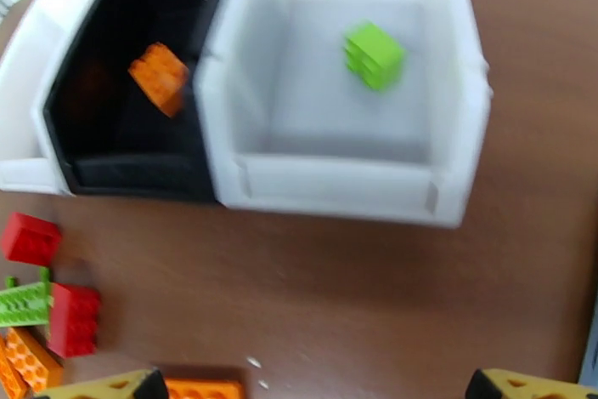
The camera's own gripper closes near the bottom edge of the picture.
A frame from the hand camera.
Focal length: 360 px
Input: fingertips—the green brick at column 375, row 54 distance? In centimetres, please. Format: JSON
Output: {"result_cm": 16.7}
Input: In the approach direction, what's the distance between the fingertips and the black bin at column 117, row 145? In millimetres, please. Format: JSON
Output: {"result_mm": 166}
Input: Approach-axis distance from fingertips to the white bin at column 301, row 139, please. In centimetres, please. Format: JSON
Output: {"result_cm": 15.0}
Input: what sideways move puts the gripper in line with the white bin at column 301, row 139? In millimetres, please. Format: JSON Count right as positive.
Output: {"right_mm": -17}
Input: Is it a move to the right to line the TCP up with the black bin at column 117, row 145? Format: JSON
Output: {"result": false}
